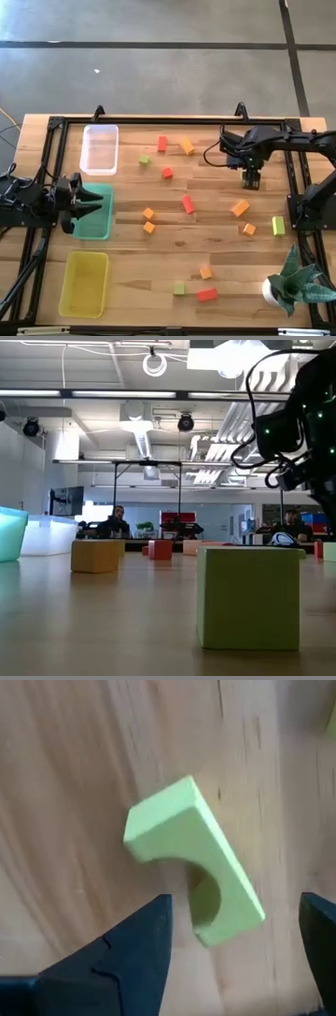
If I'm looking through this camera, how far away is the green arch block at (194, 860) (centimeters)? 11.9 cm
Could you estimate how much farther pixel (187, 940) is from the camera than pixel (52, 707) (centimeters)? 5.7 cm
Which one's further back, pixel (146, 921) or pixel (170, 885)? pixel (170, 885)
I need the depth offset of pixel (330, 680) relative to pixel (59, 1007), please. Report lengths in centimeters. 7.6 cm
Could you work out the distance between pixel (59, 1007) and the green arch block at (194, 860) (centimeters)? 8.1 cm
Distance, pixel (146, 921) to pixel (123, 733) (centimeters)? 7.4 cm
Please report the distance between the lens and pixel (123, 733). Report lengths in centimeters. 12.6 cm
